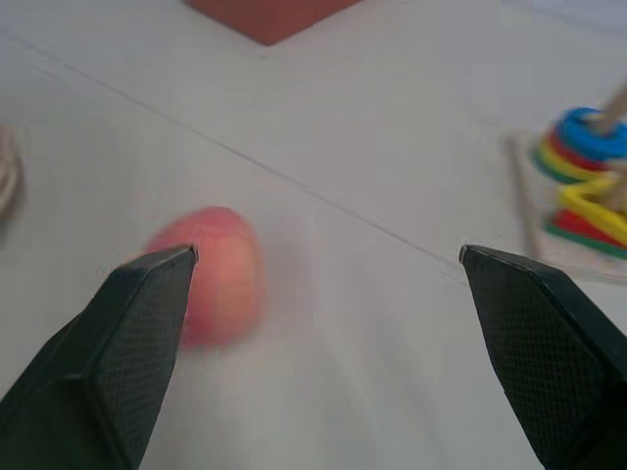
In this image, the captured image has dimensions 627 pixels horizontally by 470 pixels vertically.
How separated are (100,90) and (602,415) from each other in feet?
1.288

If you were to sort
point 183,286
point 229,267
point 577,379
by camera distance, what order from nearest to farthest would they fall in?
1. point 577,379
2. point 183,286
3. point 229,267

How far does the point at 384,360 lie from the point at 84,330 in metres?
0.153

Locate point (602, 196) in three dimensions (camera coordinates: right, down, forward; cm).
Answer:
(18.7, -2.4, 24.3)

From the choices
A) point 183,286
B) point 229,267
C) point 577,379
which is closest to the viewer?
point 577,379

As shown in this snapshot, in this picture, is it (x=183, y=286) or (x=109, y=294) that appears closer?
(x=109, y=294)

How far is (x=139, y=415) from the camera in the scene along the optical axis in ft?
0.222

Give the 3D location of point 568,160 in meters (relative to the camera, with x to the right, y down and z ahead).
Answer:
(0.186, -0.053, 0.273)

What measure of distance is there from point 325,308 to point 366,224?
71mm

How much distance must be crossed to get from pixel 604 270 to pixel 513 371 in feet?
0.723

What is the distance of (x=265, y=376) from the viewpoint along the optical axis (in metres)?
0.183

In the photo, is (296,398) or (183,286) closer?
(183,286)

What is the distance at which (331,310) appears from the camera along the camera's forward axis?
20.7 cm

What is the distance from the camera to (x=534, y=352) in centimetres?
7.1

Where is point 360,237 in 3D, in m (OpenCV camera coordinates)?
(0.033, 0.002, 0.245)

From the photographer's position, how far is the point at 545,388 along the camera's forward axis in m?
0.068

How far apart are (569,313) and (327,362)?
139 mm

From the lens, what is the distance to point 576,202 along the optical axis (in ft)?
0.799

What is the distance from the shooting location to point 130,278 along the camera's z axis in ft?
0.235

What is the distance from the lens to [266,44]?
1.236ft

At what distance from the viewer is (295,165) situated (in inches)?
11.22
